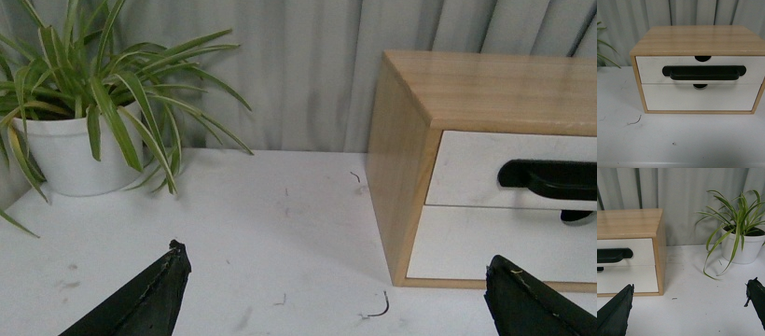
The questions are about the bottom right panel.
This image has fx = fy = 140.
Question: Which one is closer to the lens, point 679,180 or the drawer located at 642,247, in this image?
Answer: the drawer located at 642,247

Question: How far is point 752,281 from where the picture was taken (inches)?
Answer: 3.9 inches

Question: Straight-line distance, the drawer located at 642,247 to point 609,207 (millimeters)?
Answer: 362 millimeters

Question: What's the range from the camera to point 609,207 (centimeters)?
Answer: 57.5 centimeters

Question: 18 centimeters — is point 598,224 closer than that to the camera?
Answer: no

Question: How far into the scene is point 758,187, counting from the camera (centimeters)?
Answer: 58.3 centimeters

